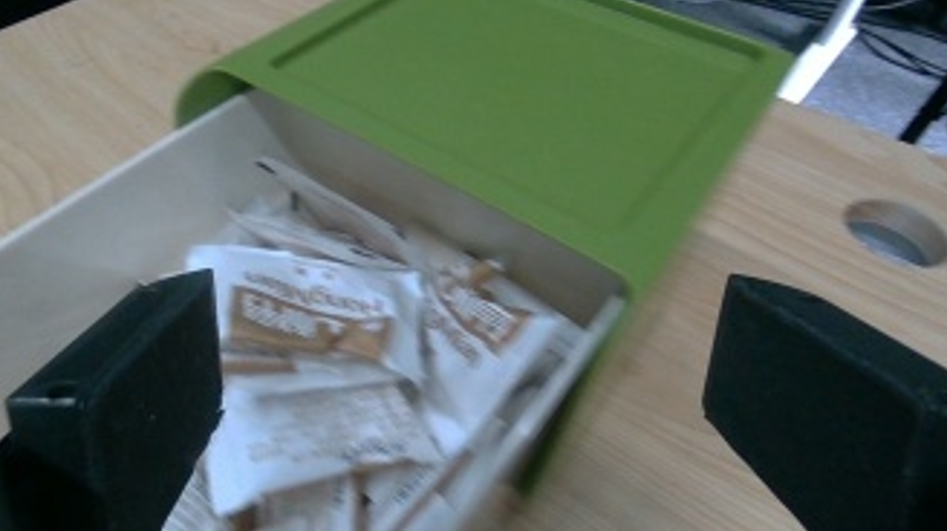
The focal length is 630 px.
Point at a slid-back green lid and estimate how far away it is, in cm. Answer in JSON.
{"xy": [564, 99], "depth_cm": 18.5}
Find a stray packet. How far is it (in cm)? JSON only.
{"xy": [310, 307], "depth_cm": 16.5}
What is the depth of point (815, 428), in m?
0.074
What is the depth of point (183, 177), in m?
0.196
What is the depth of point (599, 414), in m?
0.257
